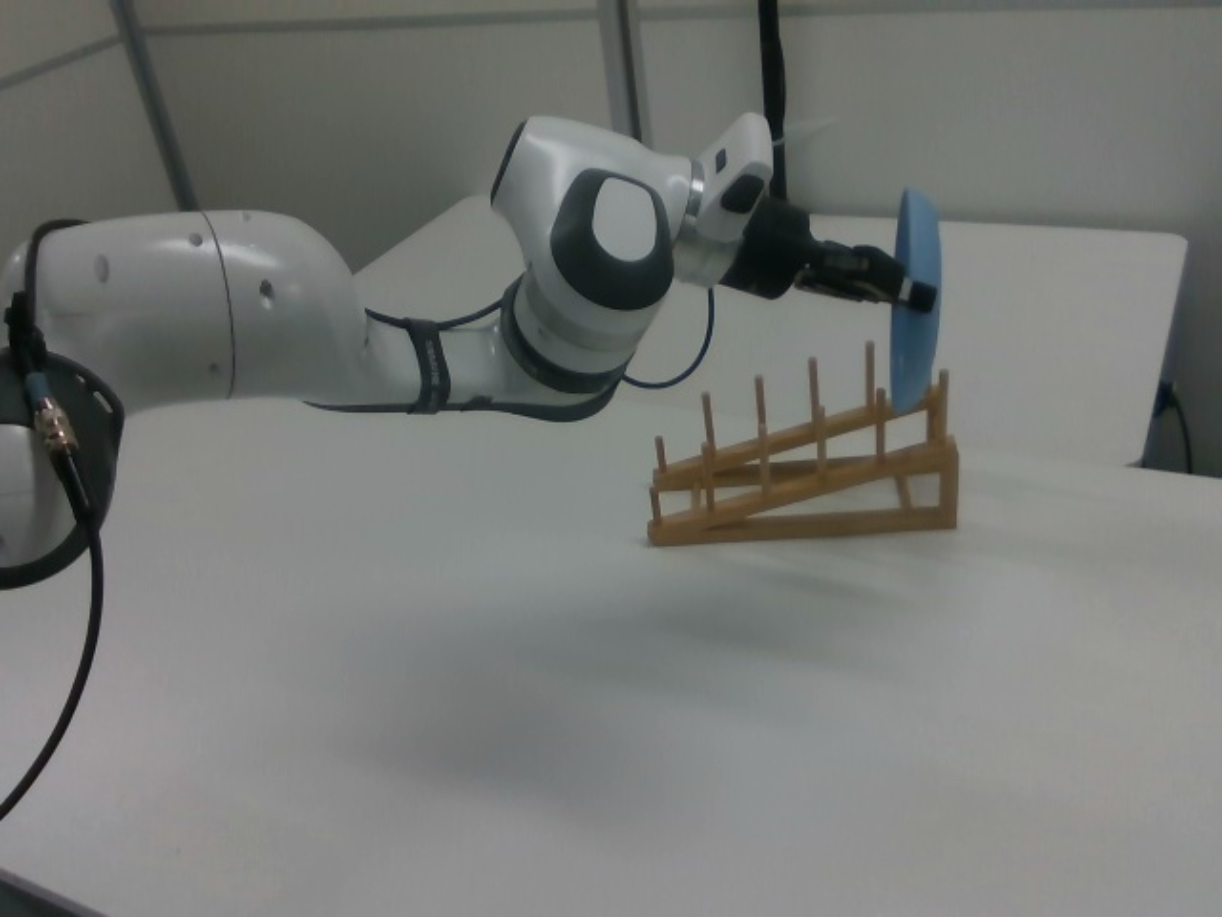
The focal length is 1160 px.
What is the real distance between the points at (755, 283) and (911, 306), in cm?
13.9
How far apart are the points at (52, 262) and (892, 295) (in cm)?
57.9
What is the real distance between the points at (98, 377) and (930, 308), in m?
0.621
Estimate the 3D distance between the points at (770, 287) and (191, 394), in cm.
43.0
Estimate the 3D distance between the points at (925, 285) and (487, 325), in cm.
35.0
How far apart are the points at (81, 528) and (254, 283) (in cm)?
16.1
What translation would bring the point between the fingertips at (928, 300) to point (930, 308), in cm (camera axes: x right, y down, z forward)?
-0.1, 0.7, -0.9
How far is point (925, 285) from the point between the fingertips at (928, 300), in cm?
1.7
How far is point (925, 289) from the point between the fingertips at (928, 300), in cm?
2.2
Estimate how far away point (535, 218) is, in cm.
78.5
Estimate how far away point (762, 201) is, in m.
0.863
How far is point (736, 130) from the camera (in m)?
0.833
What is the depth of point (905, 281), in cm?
91.1
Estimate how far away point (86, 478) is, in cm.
56.4
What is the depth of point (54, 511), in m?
0.551
